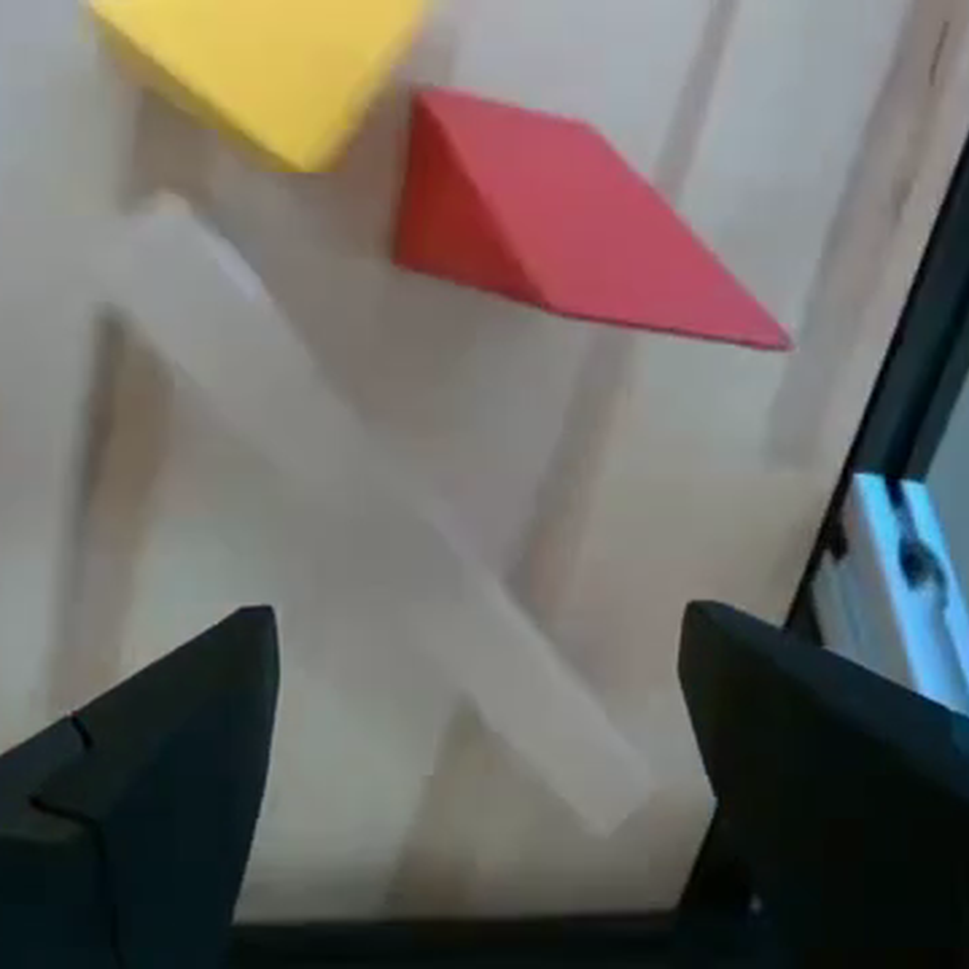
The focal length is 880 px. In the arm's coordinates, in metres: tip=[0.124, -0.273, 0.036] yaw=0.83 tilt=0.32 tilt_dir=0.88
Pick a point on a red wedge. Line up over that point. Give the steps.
Red wedge: at (566, 216)
Going straight down, the gripper lands at: (374, 521)
Gap right in the image: about 0.012 m
Gap up in the image: about 0.052 m
Image right, in the arm's axes = (cos(yaw), sin(yaw)) = (cos(0.83), sin(0.83)) = (0.675, 0.738)
Image up, in the arm's axes = (-sin(yaw), cos(yaw)) = (-0.738, 0.675)
Move = gap right * image right + gap up * image up = 0.012 * (0.675, 0.738) + 0.052 * (-0.738, 0.675) = (-0.030, 0.044) m
New position = tip + move = (0.124, -0.273) + (-0.030, 0.044) = (0.094, -0.229) m
Distance to move = sqrt((-0.030)^2 + 0.044^2) = 0.053 m
Lined up before the move (within 0.02 m)? 0.053 >= 0.02, so no
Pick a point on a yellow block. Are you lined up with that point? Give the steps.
Yellow block: at (262, 63)
Going straight down, the gripper lands at: (374, 521)
Gap right in the image: about -0.021 m
Gap up in the image: about 0.067 m
Image right, in the arm's axes = (cos(yaw), sin(yaw)) = (cos(0.83), sin(0.83)) = (0.675, 0.738)
Image up, in the arm's axes = (-sin(yaw), cos(yaw)) = (-0.738, 0.675)
Move = gap right * image right + gap up * image up = -0.021 * (0.675, 0.738) + 0.067 * (-0.738, 0.675) = (-0.064, 0.030) m
New position = tip + move = (0.124, -0.273) + (-0.064, 0.030) = (0.060, -0.243) m
Distance to move = sqrt((-0.064)^2 + 0.030^2) = 0.071 m
Lined up (within 0.02 m)? 0.071 >= 0.02, so no
